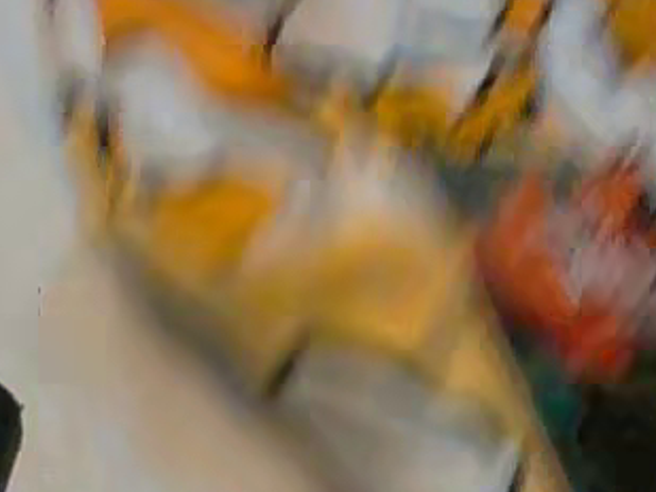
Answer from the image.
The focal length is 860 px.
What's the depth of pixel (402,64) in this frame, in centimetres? 43.4cm.
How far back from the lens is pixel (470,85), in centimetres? 45.0cm.
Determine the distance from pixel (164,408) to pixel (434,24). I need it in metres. 0.281m.
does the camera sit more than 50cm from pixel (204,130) No.
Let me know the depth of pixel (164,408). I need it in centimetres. 26.9cm.
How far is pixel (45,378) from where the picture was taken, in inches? 10.1in.
